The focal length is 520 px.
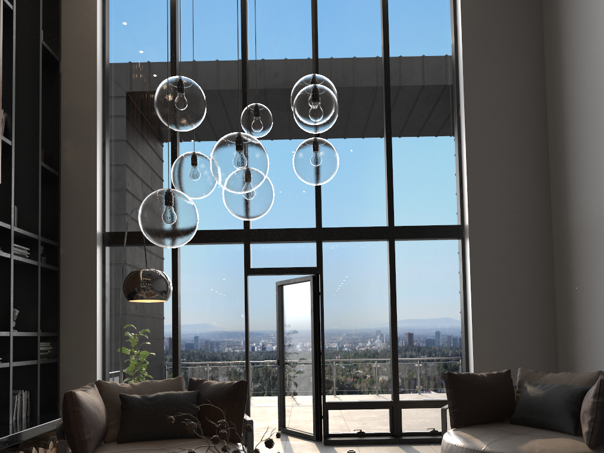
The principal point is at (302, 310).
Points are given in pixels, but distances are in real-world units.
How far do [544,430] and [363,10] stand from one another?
17.3 ft

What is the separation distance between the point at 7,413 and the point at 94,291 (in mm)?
1639

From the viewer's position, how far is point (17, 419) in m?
5.15

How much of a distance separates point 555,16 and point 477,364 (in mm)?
3979

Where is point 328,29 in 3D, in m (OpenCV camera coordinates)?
(0.32, -3.45, 6.34)

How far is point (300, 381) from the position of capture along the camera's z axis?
6.42 meters

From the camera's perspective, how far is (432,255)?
6190mm

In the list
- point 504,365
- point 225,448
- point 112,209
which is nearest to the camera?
point 225,448

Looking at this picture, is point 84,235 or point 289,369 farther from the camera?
point 289,369

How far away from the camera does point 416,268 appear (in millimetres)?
6184

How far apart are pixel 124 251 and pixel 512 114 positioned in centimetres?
460

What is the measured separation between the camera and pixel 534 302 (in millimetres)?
5885

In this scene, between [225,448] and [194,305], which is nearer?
[225,448]

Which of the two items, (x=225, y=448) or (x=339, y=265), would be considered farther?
(x=339, y=265)

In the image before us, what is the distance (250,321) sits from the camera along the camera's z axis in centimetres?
2374

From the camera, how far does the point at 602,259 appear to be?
4937 millimetres

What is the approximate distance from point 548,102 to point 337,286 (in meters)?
3.22

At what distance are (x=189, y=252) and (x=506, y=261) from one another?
3705 mm

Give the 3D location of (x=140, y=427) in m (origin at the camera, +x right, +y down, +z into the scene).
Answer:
(-1.30, 0.94, 4.15)

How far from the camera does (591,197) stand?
5.11 meters

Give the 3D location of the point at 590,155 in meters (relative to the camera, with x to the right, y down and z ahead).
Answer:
(2.86, -1.53, 5.11)

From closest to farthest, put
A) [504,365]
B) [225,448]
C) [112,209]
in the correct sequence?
[225,448] < [504,365] < [112,209]

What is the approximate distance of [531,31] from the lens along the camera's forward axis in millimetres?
6044
